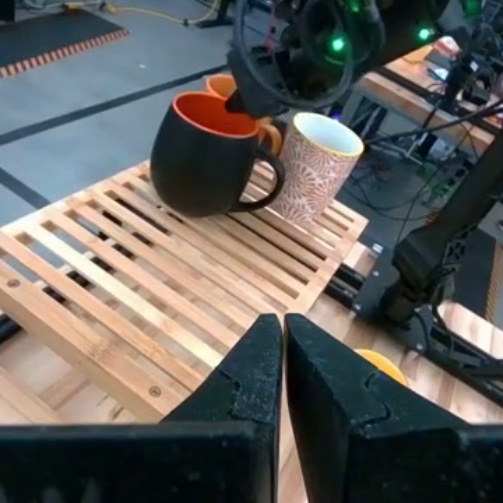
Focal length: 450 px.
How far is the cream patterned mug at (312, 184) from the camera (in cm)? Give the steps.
Physical span ≈ 12.8 cm
Edges: (303, 223), (330, 118)
Apparent span = √((330 - 303)² + (223 - 118)²) = 108 px
Distance from the camera = focal length × physical span / apparent span = 450 × 12.8 / 108 = 53.3 cm
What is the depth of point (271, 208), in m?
0.546
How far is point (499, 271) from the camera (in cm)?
300.1
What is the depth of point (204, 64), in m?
4.000
